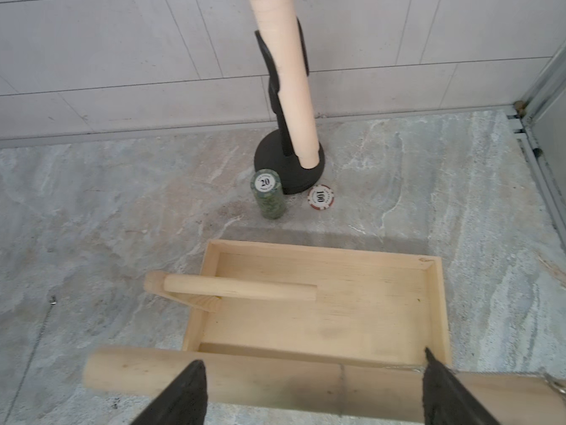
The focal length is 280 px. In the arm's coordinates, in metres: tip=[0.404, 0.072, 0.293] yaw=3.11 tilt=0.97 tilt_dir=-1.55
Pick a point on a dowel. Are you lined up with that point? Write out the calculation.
Dowel: at (270, 380)
Where the gripper would land if it went straight down: (317, 374)
Error right in the picture ~ -0.022 m
Error up in the picture ~ -0.003 m
Picture right, in the arm's axes = (cos(yaw), sin(yaw)) = (cos(3.11), sin(3.11)) = (-1.000, 0.032)
Picture up, in the arm's axes = (-sin(yaw), cos(yaw)) = (-0.032, -1.000)
Move = error right * picture right + error up * picture up = -0.022 * (-1.000, 0.032) + (-0.003) * (-0.032, -1.000) = (0.022, 0.002) m
Goal = tip + move = (0.404, 0.072) + (0.022, 0.002) = (0.426, 0.074) m
Distance to move = sqrt(0.022**2 + 0.002**2) = 0.022 m
Lined up (within 0.02 m)? 0.022 >= 0.02, so no
